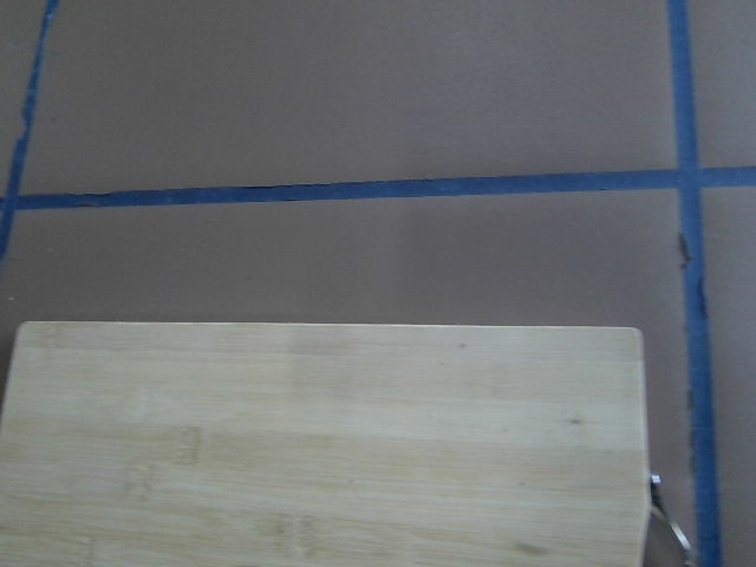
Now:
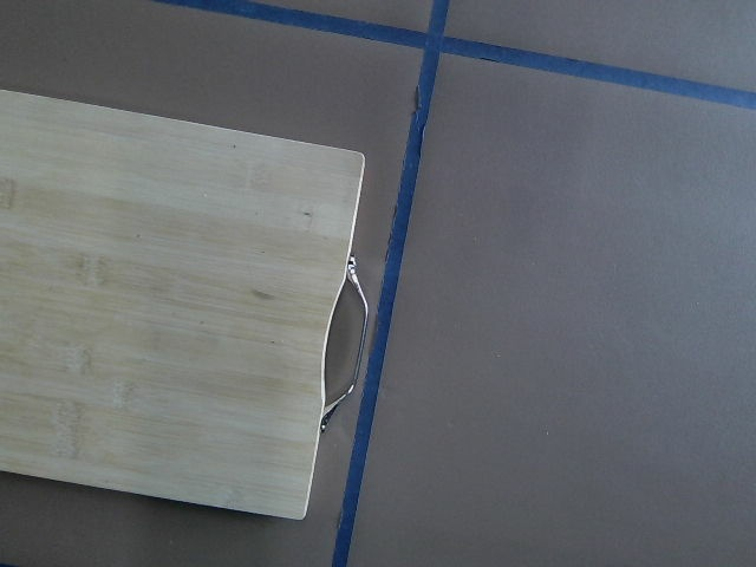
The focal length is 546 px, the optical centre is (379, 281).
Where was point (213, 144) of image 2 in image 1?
[433, 347]
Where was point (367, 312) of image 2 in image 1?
[687, 557]
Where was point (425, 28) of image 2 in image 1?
[673, 165]
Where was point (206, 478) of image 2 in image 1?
out of view
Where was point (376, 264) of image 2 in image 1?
[680, 478]
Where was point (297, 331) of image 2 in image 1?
out of view
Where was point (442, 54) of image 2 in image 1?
[703, 190]
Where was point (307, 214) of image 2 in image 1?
[576, 422]
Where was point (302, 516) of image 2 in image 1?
out of view
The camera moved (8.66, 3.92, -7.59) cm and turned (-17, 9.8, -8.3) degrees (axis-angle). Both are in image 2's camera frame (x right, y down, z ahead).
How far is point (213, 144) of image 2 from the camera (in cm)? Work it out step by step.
In image 1: (433, 347)
Lens distortion: small
Without the rotation = (433, 347) rotated by (17, -9.8, 8.3) degrees = (341, 184)
Parallax in x = 341 - 213 = 128 px
Pixels from centre = 341 - 379 = -38 px
Depth = (focal length * move right - pixels from centre * move ahead) / parallax = (546 * 8.66 - (-38) * (-7.59)) / 128 = (4728.36 - 288.42) / 128 = 4439.94 / 128 = 34.7 cm
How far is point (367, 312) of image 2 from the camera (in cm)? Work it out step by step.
In image 1: (687, 557)
Lens distortion: small
Without the rotation = (687, 557) rotated by (17, -9.8, 8.3) degrees = (526, 392)
Parallax in x = 526 - 367 = 159 px
Pixels from centre = 526 - 379 = 147 px
Depth = (focal length * move right - pixels from centre * move ahead) / parallax = (546 * 8.66 - 147 * (-7.59)) / 159 = (4728.36 - (-1115.73)) / 159 = 5844.09 / 159 = 36.8 cm
